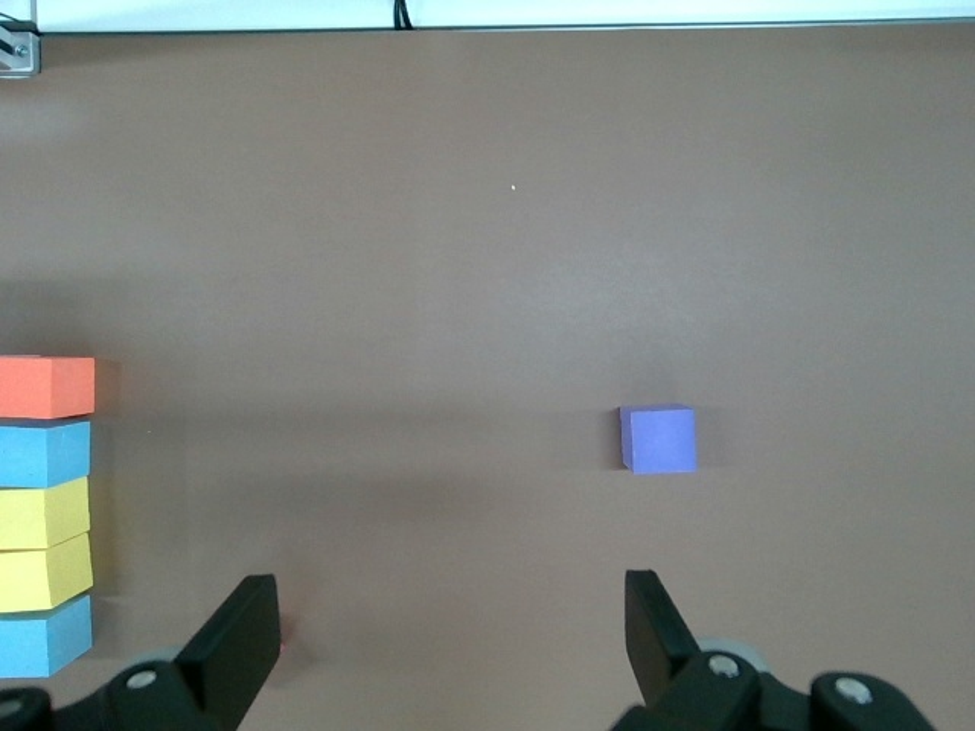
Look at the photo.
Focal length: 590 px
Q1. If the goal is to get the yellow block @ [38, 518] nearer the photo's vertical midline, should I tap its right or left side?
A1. left

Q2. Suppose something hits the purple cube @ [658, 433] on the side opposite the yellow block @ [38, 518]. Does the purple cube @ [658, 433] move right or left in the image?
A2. left

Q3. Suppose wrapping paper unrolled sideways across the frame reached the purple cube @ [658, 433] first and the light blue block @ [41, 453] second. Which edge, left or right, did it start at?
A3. right

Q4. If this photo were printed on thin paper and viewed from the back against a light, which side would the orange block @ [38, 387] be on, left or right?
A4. right

